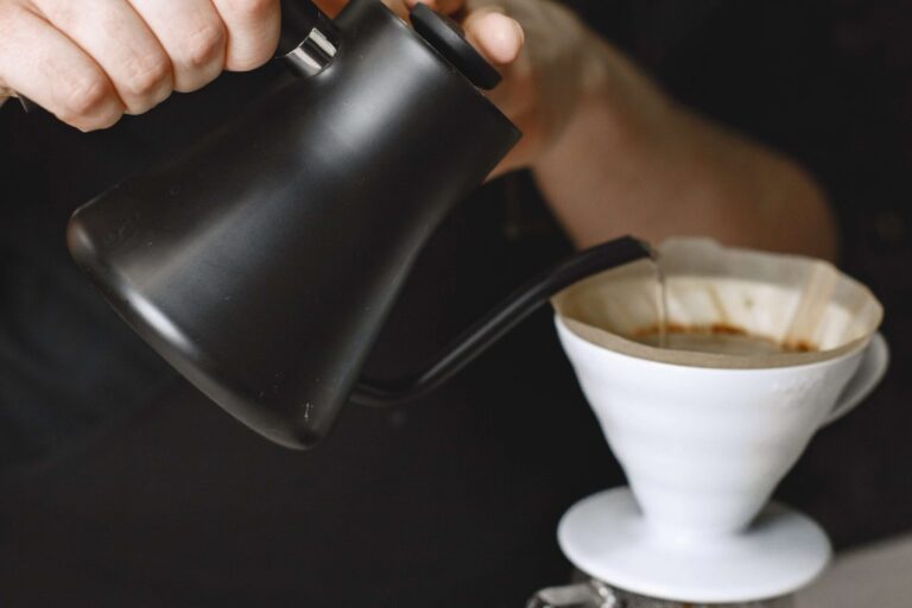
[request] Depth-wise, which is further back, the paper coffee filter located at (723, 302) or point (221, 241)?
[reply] The paper coffee filter located at (723, 302)
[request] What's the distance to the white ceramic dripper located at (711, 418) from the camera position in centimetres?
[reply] ~60.1 centimetres
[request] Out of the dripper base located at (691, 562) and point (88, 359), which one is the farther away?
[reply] Point (88, 359)
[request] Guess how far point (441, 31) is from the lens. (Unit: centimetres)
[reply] ~52.1 centimetres
